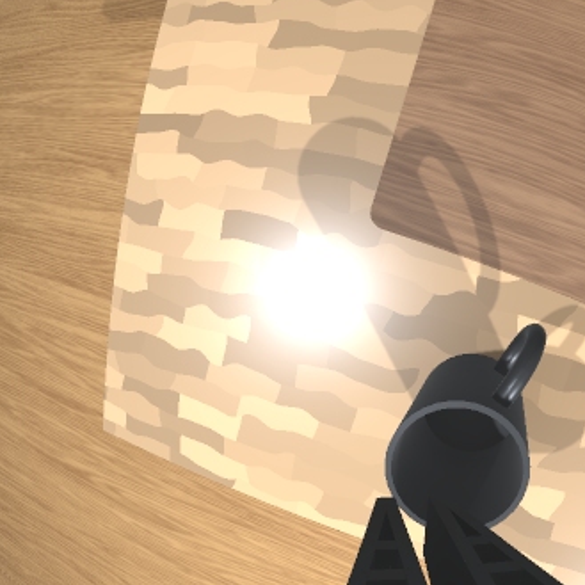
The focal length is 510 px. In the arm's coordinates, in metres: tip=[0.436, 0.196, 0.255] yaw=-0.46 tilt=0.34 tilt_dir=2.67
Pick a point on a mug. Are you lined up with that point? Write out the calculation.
Mug: at (468, 438)
Where the gripper would land: (468, 351)
Error right in the image ≈ 0.004 m
Error up in the image ≈ -0.055 m
Image right, in the arm's axes = (cos(yaw), sin(yaw)) = (cos(-0.46), sin(-0.46)) = (0.896, -0.444)
Image up, in the arm's axes = (-sin(yaw), cos(yaw)) = (0.444, 0.896)
Move = error right * image right + error up * image up = 0.004 * (0.896, -0.444) + (-0.055) * (0.444, 0.896) = (-0.021, -0.051) m
Goal = tip + move = (0.436, 0.196) + (-0.021, -0.051) = (0.415, 0.145) m
Length of the move = sqrt((-0.021)^2 + (-0.051)^2) = 0.055 m
Lined up (within 0.02 m)? 0.055 >= 0.02, so no
